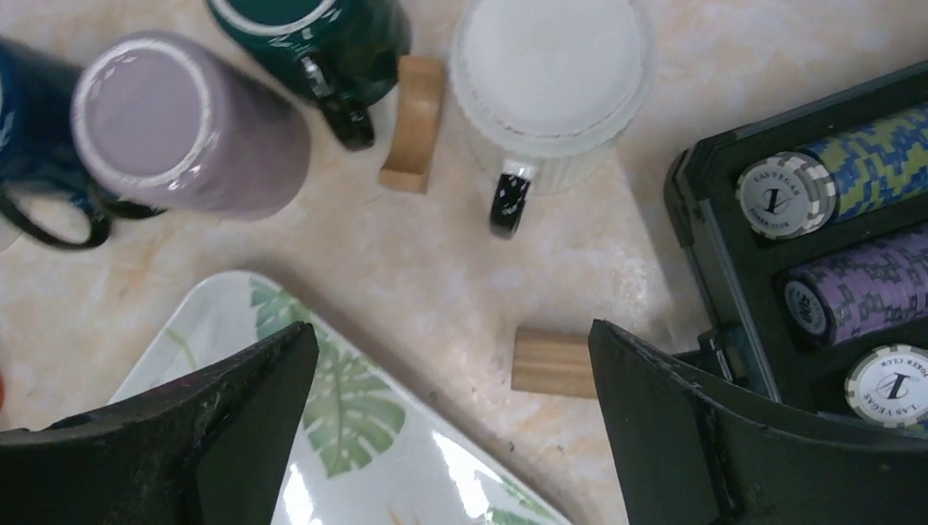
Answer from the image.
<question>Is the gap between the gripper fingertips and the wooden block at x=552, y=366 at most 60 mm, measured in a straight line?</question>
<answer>No.</answer>
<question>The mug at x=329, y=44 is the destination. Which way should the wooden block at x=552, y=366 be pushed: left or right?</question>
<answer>left</answer>
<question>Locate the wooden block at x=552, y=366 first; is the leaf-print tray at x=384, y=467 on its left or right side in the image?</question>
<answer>left</answer>
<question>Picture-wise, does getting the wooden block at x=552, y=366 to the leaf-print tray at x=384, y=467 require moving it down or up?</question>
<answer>down</answer>
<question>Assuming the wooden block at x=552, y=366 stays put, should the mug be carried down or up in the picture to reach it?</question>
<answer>down</answer>
